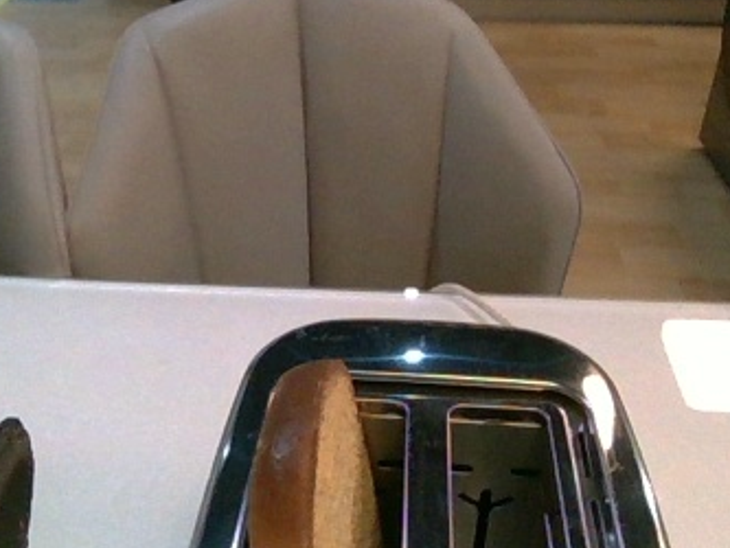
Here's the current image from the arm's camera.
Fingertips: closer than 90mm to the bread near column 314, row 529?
No
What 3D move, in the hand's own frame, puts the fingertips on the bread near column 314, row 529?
Left by 9mm, down by 114mm, forward by 94mm
